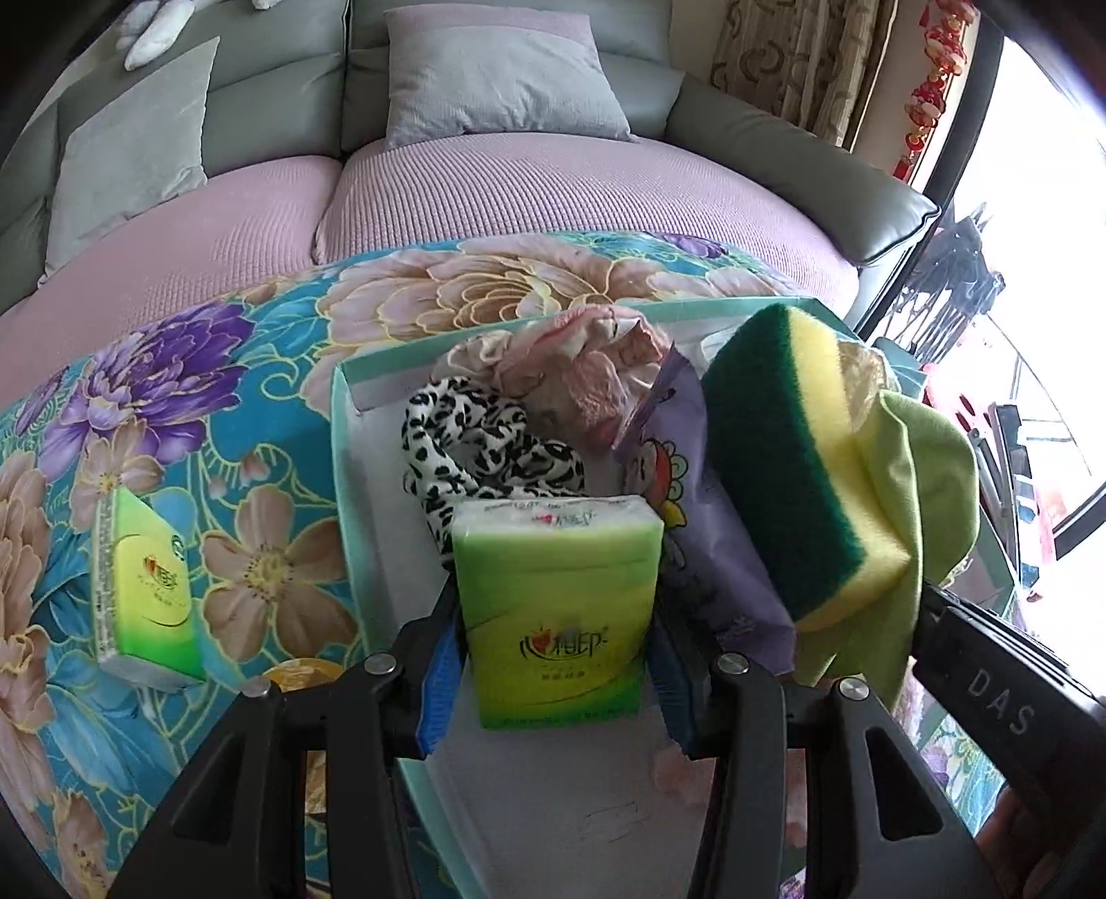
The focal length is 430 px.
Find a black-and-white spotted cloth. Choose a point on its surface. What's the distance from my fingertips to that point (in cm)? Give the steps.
Where the fingertips would meet: pixel (550, 586), depth ≈ 13.1 cm
Black-and-white spotted cloth: pixel (455, 420), depth ≈ 13.7 cm
Ahead = object depth - fingertip depth = 13.7 - 13.1 = 0.6 cm
Right of the fingertips ≈ -3.1 cm
Down from the fingertips ≈ -5.3 cm
Total distance = sqrt(ahead^2 + right^2 + down^2) = sqrt(0.6^2 + (-3.1)^2 + (-5.3)^2) = 6.2 cm
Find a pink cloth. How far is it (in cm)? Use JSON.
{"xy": [243, 229], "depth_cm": 29.2}
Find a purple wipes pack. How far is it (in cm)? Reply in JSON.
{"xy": [712, 566], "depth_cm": 9.4}
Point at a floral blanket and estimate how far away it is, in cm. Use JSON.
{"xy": [205, 410], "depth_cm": 16.5}
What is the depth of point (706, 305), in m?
0.20
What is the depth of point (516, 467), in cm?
14.0
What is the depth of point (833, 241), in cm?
52.1
